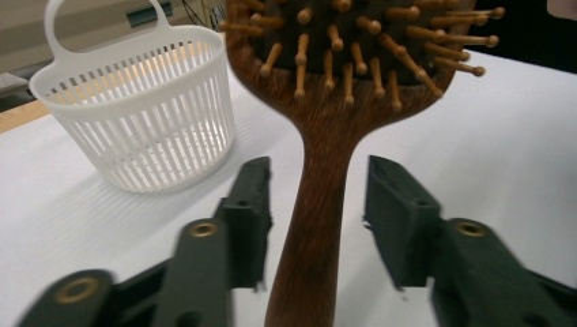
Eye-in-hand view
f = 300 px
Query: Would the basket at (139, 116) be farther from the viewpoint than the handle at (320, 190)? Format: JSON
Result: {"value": true}
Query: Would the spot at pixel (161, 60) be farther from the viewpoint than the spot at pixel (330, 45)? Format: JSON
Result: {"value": true}
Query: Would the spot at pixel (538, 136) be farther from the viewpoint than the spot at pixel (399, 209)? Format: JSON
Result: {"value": true}
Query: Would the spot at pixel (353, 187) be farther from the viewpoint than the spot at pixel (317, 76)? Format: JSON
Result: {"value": true}
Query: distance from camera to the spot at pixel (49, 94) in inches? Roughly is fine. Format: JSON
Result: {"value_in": 8}
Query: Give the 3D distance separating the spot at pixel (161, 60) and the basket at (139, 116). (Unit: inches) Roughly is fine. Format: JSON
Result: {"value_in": 4}
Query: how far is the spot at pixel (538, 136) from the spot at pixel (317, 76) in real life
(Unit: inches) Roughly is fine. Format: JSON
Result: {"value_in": 12}
